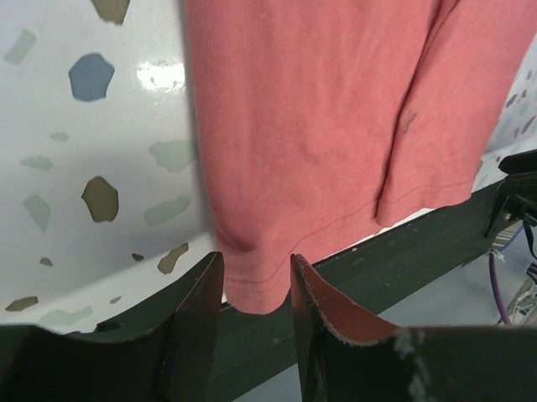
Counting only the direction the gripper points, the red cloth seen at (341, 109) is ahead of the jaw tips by 6.4 cm.
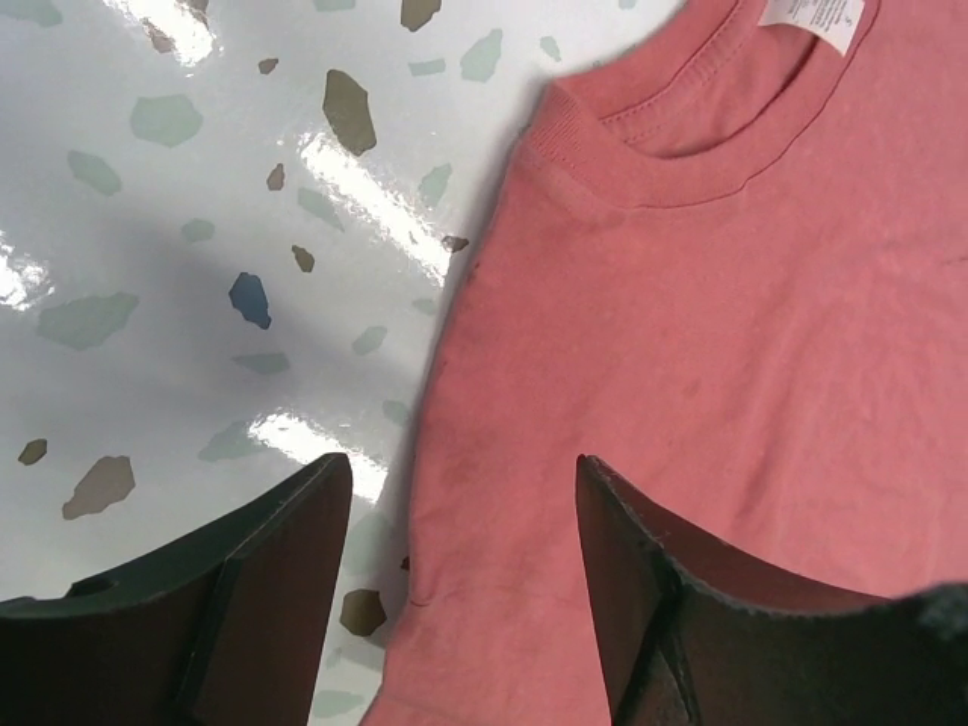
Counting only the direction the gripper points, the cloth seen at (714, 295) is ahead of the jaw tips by 9.8 cm.
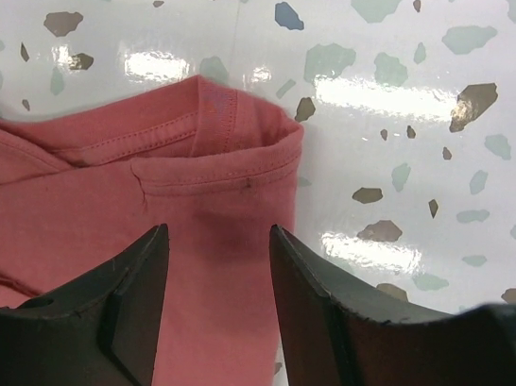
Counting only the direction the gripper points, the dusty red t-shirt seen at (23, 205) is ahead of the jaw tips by 3.9 cm.
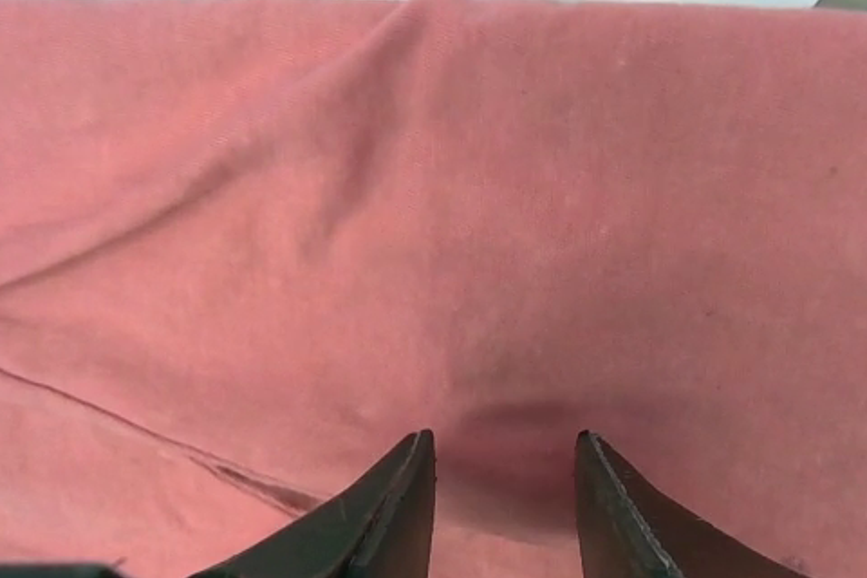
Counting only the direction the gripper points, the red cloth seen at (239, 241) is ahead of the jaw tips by 4.6 cm.
